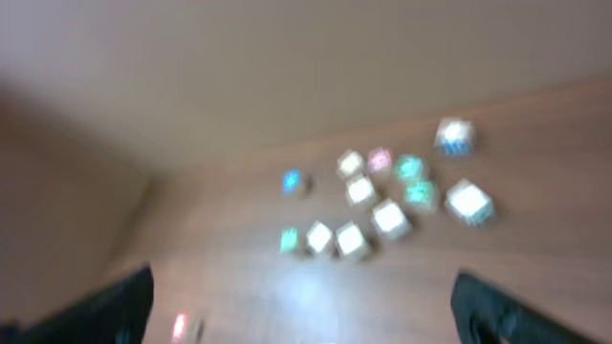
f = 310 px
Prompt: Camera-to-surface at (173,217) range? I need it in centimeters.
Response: about 78 cm

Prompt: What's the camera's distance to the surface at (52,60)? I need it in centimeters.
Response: about 62 cm

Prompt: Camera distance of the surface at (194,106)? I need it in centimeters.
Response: about 65 cm

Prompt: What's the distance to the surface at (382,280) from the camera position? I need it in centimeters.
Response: about 39 cm

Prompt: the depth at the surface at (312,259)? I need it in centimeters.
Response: about 47 cm

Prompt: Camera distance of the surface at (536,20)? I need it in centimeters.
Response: about 36 cm

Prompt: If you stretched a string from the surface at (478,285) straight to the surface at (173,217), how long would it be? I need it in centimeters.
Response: about 80 cm

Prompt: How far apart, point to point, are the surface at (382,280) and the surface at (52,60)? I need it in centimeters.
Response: about 74 cm

